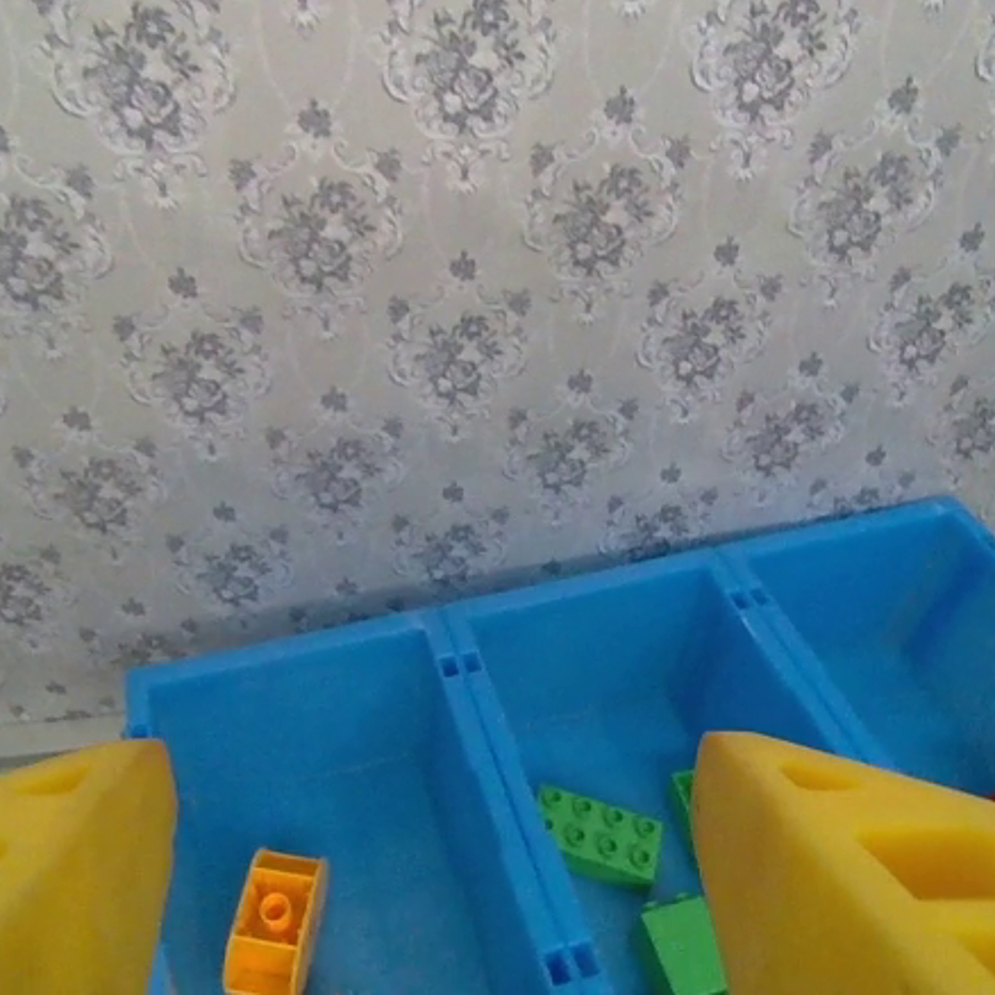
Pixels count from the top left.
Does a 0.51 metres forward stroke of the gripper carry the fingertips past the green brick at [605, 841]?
Yes
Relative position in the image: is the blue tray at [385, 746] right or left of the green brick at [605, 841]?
left
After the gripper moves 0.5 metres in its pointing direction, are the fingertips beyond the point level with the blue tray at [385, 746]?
Yes
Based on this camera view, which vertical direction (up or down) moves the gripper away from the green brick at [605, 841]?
up
